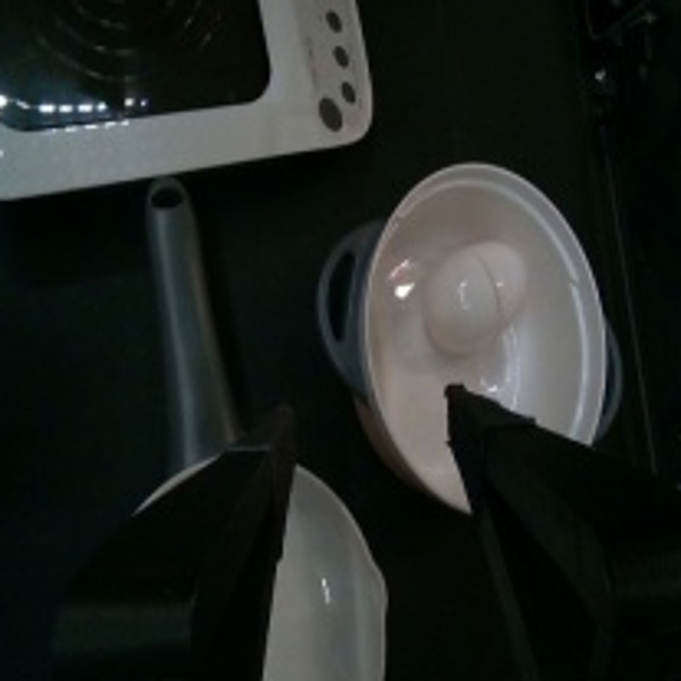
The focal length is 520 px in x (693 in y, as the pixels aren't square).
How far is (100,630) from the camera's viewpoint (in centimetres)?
7.1

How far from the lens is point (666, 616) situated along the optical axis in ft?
0.228

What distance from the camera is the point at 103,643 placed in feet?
0.231

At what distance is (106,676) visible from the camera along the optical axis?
70 millimetres
